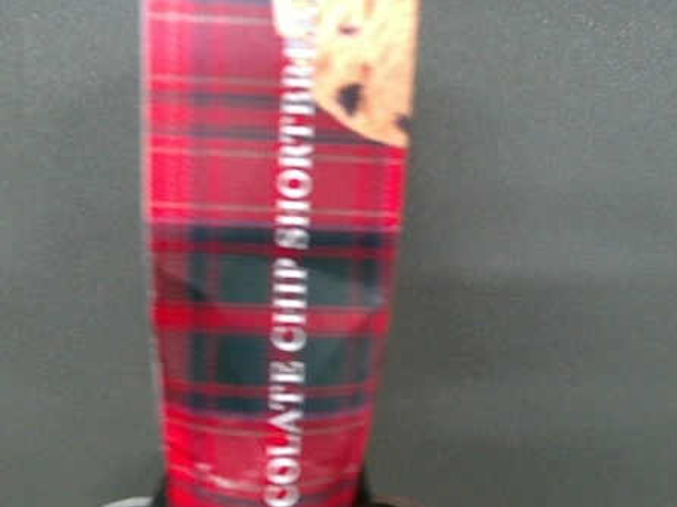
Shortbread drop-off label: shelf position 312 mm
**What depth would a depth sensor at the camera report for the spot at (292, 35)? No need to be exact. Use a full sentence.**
The distance from the camera to the spot at (292, 35) is 8 centimetres.

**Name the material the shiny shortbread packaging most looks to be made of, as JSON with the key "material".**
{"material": "plastic or foil wrapper"}

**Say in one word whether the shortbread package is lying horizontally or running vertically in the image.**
Vertically

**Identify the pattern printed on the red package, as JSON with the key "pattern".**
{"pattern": "tartan"}

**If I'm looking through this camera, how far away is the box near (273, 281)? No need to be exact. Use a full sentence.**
The camera sees the box near (273, 281) at a depth of 9 centimetres.

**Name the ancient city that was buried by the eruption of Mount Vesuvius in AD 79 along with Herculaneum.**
Pompeii

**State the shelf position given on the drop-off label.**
The shelf position is 312 mm.

